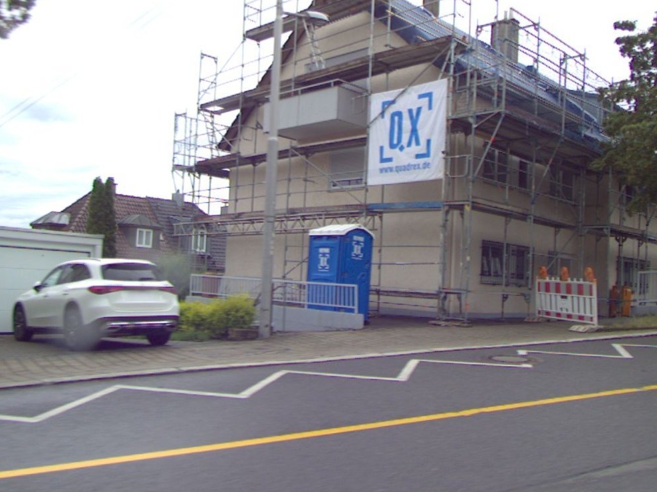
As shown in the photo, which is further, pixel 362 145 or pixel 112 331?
pixel 362 145

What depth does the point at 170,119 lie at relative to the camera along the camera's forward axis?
24.8 m

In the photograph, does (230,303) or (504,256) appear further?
(504,256)

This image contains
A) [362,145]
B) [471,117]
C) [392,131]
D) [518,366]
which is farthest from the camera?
[362,145]

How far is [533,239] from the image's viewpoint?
71.8ft

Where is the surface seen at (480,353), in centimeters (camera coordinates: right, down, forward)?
(205, 140, 918)

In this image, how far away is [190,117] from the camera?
25.4m

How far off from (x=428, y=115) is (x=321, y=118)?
3.80 m

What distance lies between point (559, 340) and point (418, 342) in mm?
2175

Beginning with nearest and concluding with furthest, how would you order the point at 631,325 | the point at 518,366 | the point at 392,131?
the point at 518,366, the point at 631,325, the point at 392,131

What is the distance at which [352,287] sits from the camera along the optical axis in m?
14.5

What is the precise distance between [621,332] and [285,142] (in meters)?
13.2

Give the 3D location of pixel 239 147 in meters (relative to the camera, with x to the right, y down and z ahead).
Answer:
(-3.27, -3.46, 23.73)

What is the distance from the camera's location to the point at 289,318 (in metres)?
15.5

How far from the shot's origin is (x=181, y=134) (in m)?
24.3

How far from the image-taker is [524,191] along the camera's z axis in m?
21.4

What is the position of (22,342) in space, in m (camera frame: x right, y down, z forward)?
(-5.77, 1.75, 11.98)

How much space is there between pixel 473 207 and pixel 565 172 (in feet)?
22.9

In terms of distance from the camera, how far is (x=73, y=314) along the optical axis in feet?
36.6

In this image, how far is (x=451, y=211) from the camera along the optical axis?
18.1 meters

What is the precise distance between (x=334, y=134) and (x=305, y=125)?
1.03 meters

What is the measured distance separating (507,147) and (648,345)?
10.9 meters

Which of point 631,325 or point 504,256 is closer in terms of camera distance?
point 631,325
